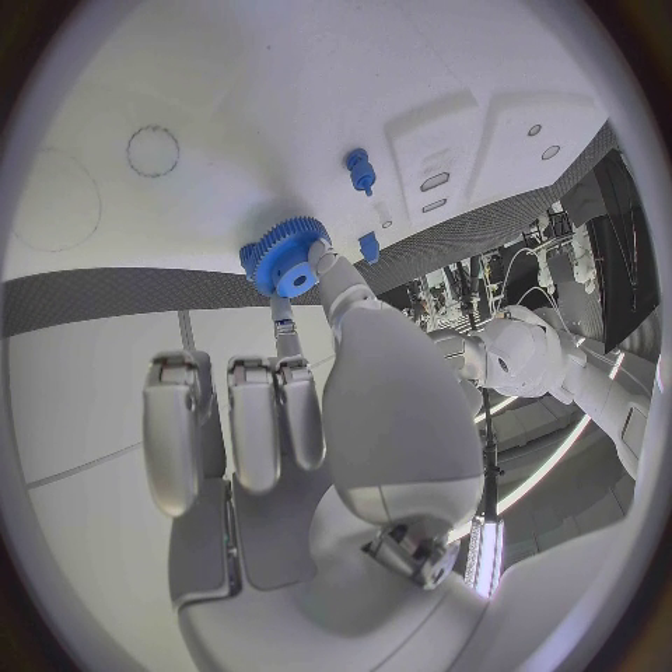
The point at <445, 245> is at a depth of 32 centimeters.
How much farther the point at <193, 289> is than the point at <266, 219> from the camera: 6 centimeters.
Along the camera's viewing axis, the point at <340, 150> is 9 centimeters out.
From the lens, the point at <279, 200> is about 11 centimeters away.
Of the point at <476, 167> and the point at <345, 240>, the camera is farther from the point at <345, 240>.
